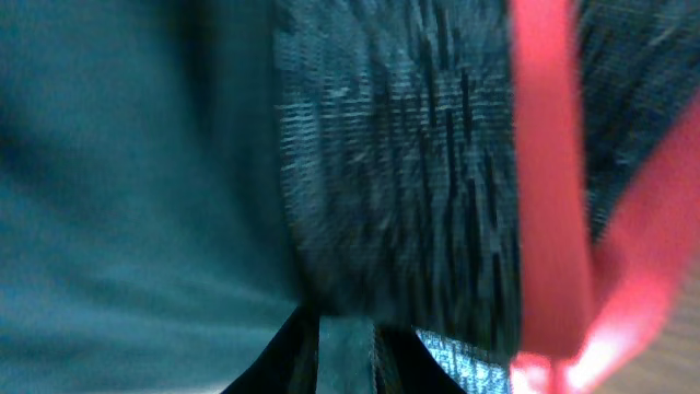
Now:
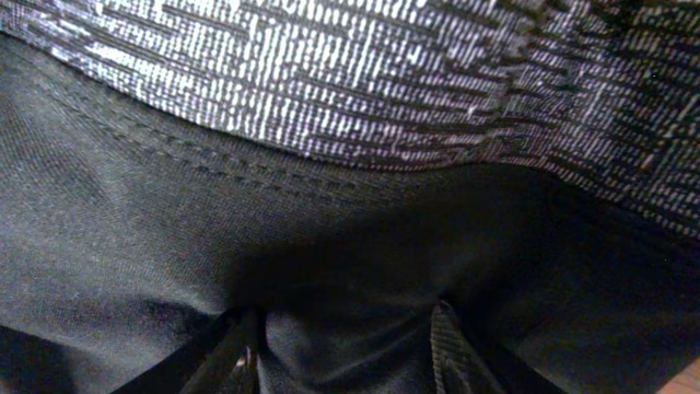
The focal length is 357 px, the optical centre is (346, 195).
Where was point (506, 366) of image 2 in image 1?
on the gripper
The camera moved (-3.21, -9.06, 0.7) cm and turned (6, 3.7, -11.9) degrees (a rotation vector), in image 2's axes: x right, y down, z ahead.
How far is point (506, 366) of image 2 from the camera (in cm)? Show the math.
Match in image 1: it moves with the camera, so can't triangulate
Estimated depth: about 6.1 cm
